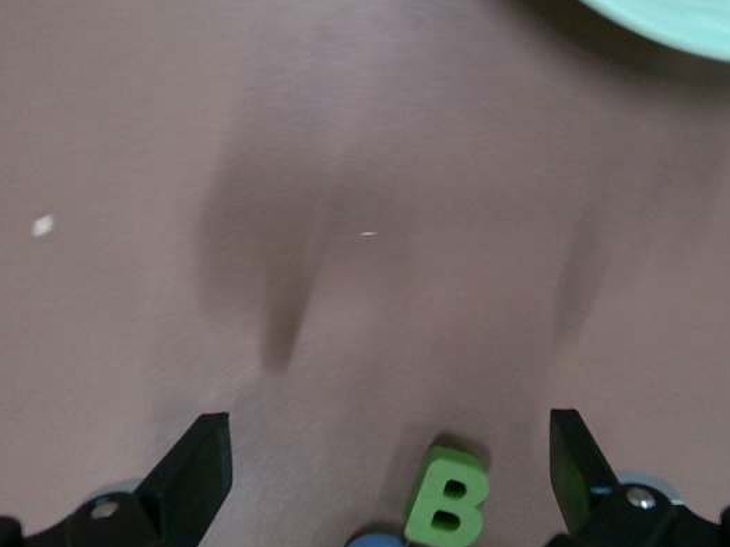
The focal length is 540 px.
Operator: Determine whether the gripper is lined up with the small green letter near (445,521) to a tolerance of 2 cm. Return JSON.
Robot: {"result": false}
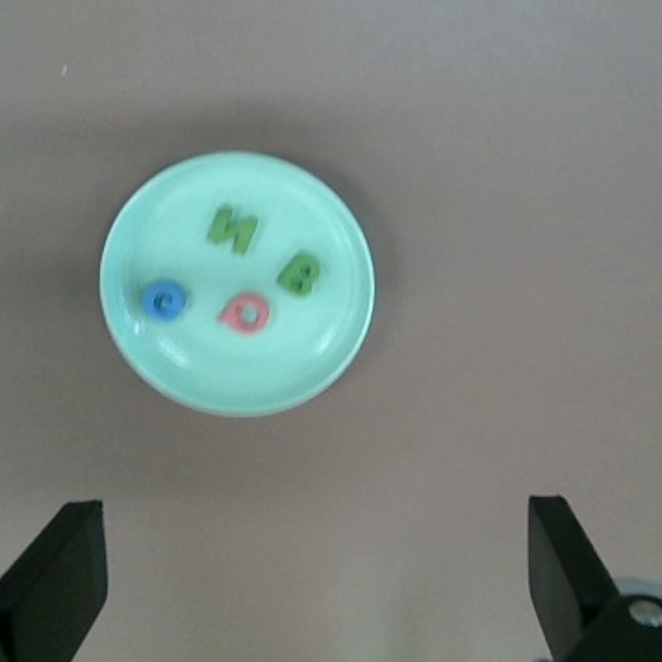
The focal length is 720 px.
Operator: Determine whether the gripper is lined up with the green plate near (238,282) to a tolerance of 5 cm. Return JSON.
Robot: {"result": false}
